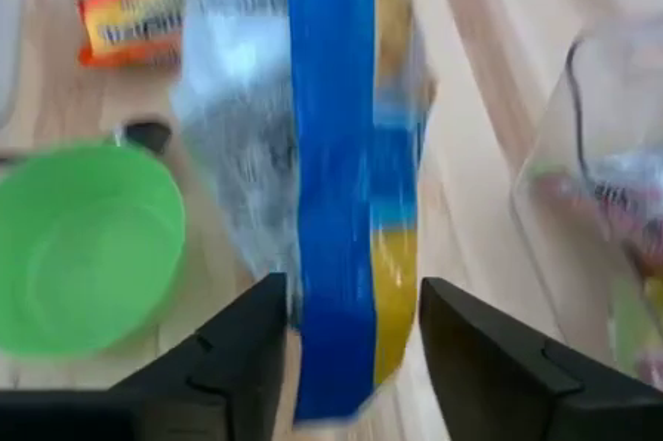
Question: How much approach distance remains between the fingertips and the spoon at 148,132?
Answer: 19.6 cm

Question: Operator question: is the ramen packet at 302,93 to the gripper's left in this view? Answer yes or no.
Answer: yes

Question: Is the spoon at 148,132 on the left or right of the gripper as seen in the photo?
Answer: left

